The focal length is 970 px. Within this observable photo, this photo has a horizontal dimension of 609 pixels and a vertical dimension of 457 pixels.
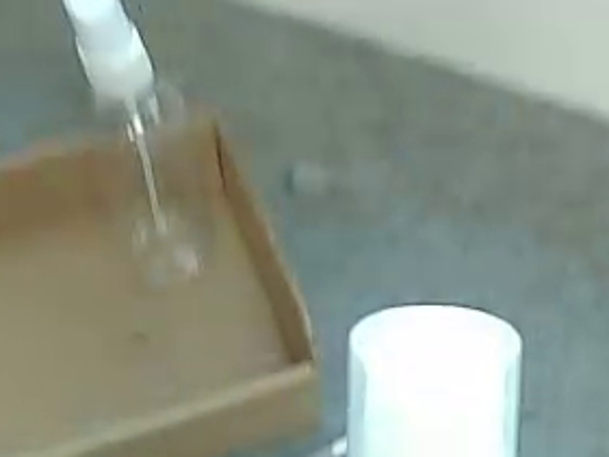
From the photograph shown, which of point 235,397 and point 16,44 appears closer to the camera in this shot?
point 235,397

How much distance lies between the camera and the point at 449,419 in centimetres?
10.4

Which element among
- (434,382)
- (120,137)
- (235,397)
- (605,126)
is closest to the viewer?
(434,382)

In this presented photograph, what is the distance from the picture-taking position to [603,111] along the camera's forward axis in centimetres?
50.0

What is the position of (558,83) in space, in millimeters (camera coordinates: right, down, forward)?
(131, -76, 504)

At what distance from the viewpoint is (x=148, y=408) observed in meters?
0.41

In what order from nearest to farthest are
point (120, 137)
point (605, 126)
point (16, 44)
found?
point (120, 137)
point (605, 126)
point (16, 44)

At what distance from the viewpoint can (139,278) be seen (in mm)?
452

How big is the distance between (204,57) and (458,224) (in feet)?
0.57

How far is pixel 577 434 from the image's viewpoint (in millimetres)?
383

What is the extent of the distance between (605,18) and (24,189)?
10.86 inches

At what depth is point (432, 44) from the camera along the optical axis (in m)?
0.53

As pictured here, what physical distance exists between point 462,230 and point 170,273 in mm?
134

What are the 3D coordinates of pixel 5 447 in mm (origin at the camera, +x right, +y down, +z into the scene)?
(-115, 86, 402)

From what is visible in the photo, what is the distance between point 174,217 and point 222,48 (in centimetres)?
13.7

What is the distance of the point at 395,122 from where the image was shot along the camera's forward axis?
0.51 m

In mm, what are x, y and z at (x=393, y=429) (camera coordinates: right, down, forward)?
(9, 22, 106)

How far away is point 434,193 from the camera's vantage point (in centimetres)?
47.3

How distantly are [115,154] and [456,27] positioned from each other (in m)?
0.20

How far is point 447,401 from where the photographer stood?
0.341ft

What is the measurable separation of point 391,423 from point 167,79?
1.474ft

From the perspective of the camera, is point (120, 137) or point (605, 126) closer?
point (120, 137)
